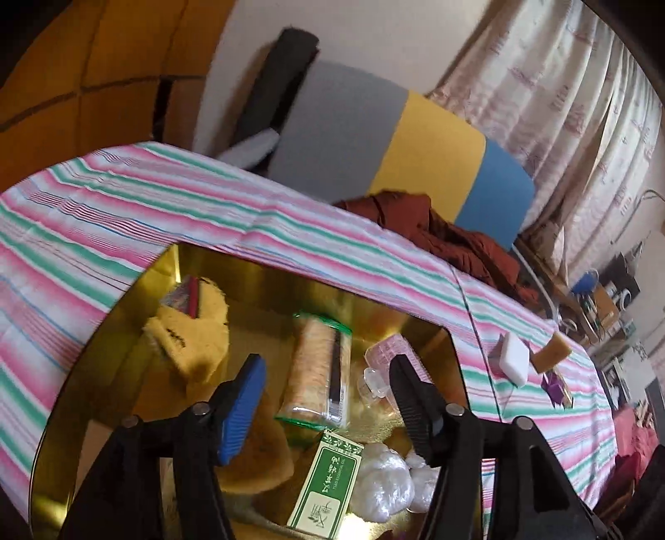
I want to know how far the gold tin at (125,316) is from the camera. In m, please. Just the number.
0.140
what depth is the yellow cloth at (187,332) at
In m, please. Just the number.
0.150
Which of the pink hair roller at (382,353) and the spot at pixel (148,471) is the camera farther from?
pink hair roller at (382,353)
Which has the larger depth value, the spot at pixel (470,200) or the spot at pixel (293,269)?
spot at pixel (470,200)
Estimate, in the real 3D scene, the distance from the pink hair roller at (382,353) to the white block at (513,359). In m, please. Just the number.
0.244
